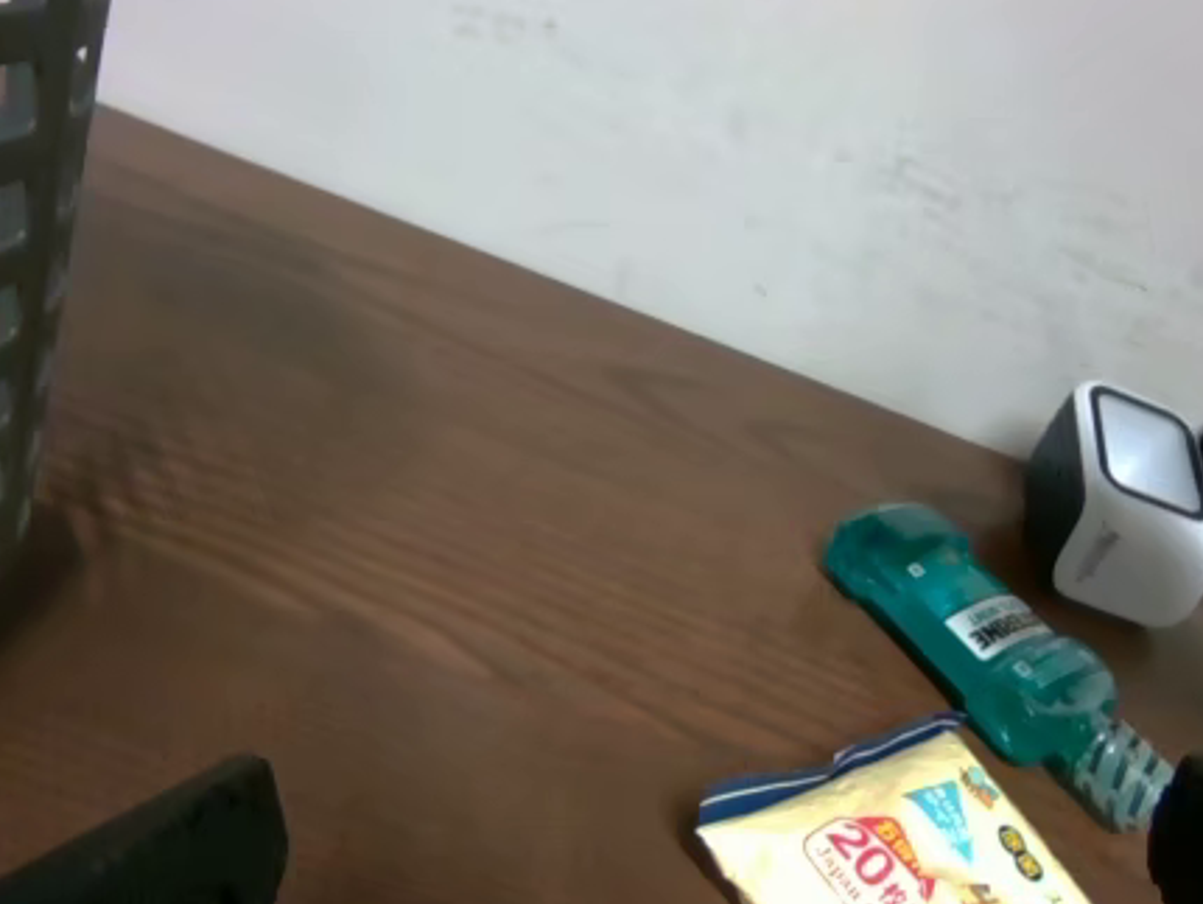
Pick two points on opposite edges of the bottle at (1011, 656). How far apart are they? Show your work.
True span ≈ 5.3 cm
Edges: (961, 707), (1044, 624)
Span in pixels = √((1044 − 961)² + (707 − 624)²) = 117 px
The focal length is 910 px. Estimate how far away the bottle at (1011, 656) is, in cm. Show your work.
Depth = focal length × true span / span in pixels = 910 × 5.3 / 117 = 41.2 cm
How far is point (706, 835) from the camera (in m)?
0.27
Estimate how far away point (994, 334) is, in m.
0.60
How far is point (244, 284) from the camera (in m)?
0.46
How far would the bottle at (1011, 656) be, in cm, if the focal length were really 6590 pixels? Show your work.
Depth = focal length × true span / span in pixels = 6590 × 5.3 / 117 = 298.5 cm
